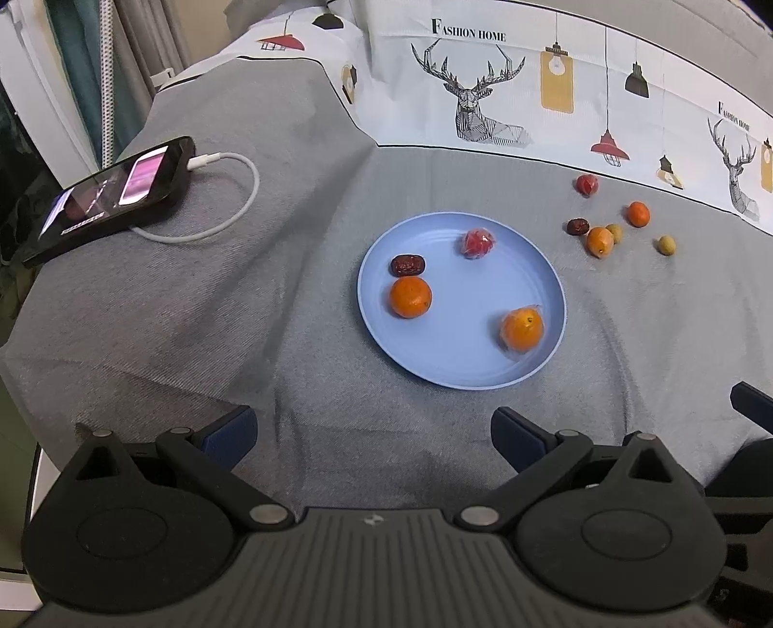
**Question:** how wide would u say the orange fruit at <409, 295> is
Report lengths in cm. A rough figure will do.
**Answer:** 4 cm

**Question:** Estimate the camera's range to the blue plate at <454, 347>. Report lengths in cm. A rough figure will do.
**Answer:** 32 cm

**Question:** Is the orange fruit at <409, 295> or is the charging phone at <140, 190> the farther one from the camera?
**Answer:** the orange fruit

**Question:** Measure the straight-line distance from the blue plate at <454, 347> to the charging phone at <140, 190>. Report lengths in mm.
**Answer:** 279 mm

